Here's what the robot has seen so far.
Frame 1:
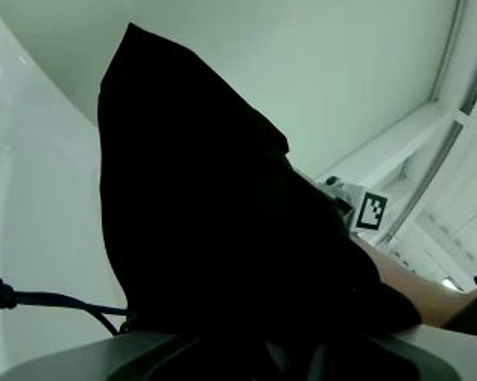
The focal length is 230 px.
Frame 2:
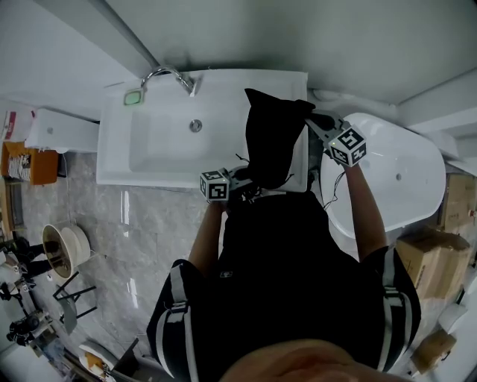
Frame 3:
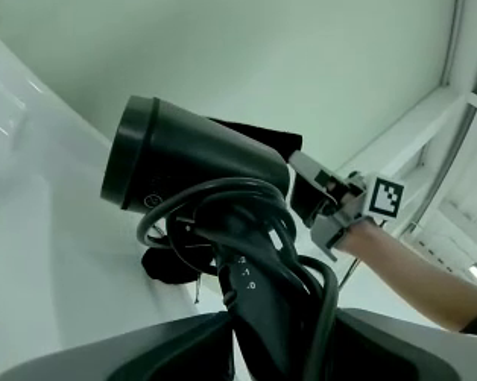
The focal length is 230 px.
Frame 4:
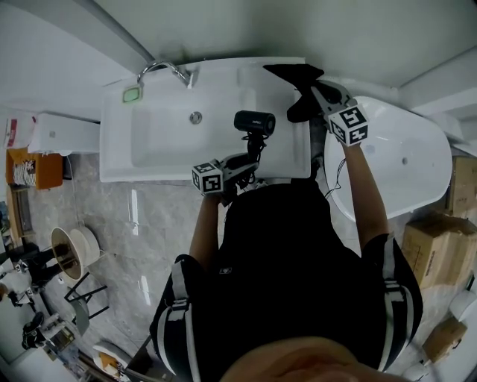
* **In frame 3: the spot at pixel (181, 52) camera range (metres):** 0.488
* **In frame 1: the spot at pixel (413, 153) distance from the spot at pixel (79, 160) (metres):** 2.277
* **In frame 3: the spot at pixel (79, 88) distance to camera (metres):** 0.432
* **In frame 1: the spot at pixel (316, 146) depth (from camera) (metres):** 0.986
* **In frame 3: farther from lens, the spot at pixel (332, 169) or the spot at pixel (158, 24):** spot at pixel (332, 169)
